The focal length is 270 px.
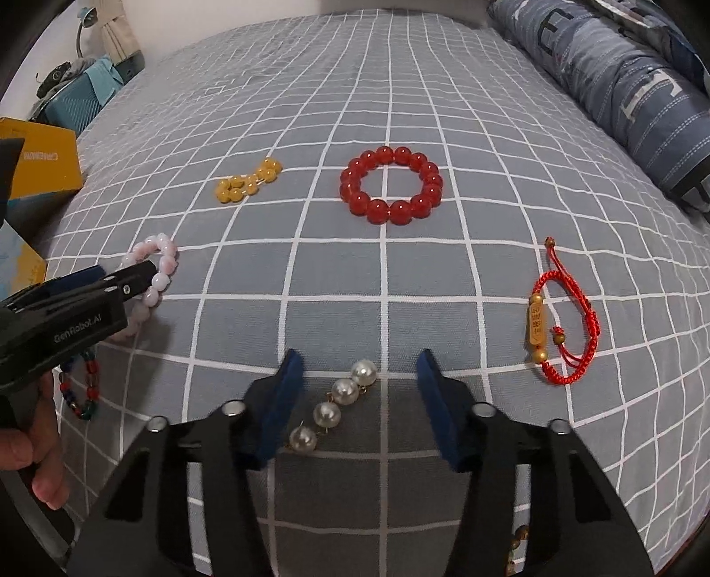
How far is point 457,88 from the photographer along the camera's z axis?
12.12 inches

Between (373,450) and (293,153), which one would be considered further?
(293,153)

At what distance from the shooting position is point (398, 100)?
0.888ft

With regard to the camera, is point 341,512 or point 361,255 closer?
point 341,512

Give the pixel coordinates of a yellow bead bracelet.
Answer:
(249, 182)

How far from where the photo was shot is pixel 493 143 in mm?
214

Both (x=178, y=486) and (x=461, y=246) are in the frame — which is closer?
(x=178, y=486)

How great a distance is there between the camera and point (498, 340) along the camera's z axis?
0.12 m

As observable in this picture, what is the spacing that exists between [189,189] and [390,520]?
266 millimetres

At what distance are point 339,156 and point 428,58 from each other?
0.44 m

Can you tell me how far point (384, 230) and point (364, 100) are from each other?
0.715 ft

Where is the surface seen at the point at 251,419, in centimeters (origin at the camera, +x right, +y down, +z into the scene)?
(-3.4, 4.0, 7.1)

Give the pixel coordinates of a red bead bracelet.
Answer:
(391, 187)

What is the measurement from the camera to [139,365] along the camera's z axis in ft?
0.38

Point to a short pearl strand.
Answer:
(337, 400)

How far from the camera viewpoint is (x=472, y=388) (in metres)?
0.11

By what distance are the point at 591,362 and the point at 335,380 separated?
0.472ft

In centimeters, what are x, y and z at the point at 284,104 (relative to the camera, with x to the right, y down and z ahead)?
(-9.7, -22.9, 27.2)

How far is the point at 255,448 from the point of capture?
6.1cm

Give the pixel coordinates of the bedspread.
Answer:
(355,89)

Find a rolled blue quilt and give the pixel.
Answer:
(621, 89)

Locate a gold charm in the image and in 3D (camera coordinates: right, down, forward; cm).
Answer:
[537,324], at (9.0, 1.8, 11.9)

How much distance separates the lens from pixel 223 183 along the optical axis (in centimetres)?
18.1
